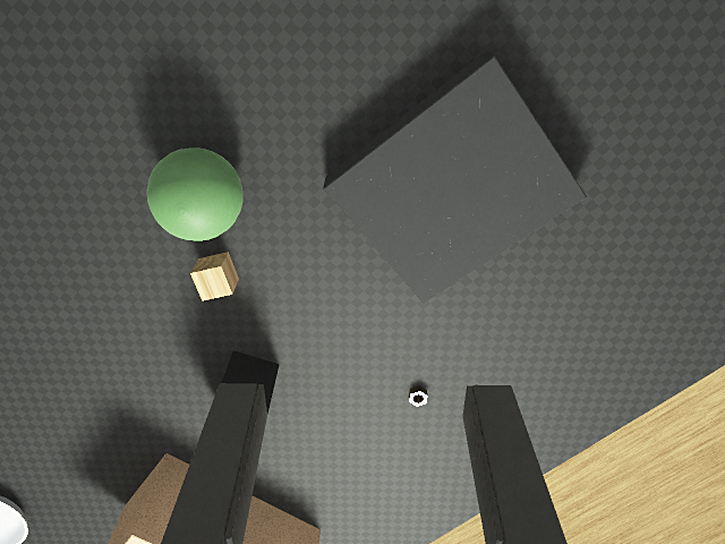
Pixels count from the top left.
Question: I'd like to know which is nearer the camera: the ball at (195, 194) or the point at (673, 330).
Answer: the ball at (195, 194)

Question: For this image, determine the depth of the cube at (214, 275). I need it in metres.
Answer: 0.457 metres

Question: Which one is closer up, the point at (641, 399) or the point at (494, 137)?
Answer: the point at (494, 137)

Question: the depth at the nut at (418, 399)? I need it in metres.
Answer: 0.541 metres

Question: Find the distance between the point at (113, 136) and the camera. I need it in metres.
Answer: 0.432 metres

Question: Find the distance between the point at (441, 360) and the camera. I need it in metres.
Answer: 0.524 metres

Question: Let me know the depth of the point at (551, 164). I need it in metres.
Answer: 0.408 metres

